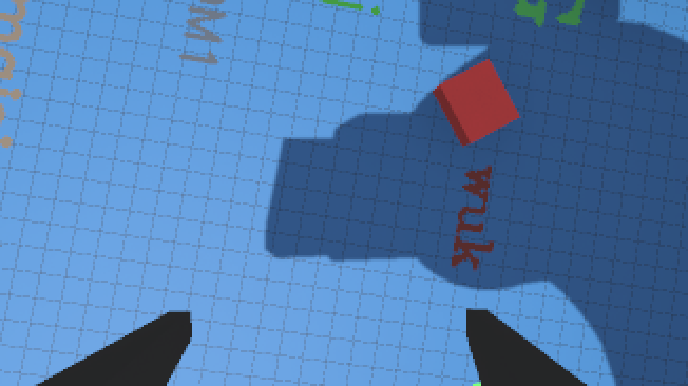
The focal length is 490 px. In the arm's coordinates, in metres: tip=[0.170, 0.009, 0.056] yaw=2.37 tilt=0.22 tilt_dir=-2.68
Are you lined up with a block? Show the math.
Block: at (475, 102)
Spot straight below the gripper: (330, 283)
Offset right in the image ≈ 0.052 m
Offset up in the image ≈ 0.064 m
Image right, in the arm's axes = (cos(yaw), sin(yaw)) = (cos(2.37), sin(2.37)) = (-0.717, 0.697)
Image up, in the arm's axes = (-sin(yaw), cos(yaw)) = (-0.697, -0.717)
Move = offset right × image right + offset up × image up = 0.052 × (-0.717, 0.697) + 0.064 × (-0.697, -0.717) = (-0.082, -0.010) m
Goal = tip + move = (0.170, 0.009) + (-0.082, -0.010) = (0.088, -0.001) m
Length of the move = √((-0.082)² + (-0.010)²) = 0.083 m
Lined up (within 0.02 m)? 0.083 ≥ 0.02, so no
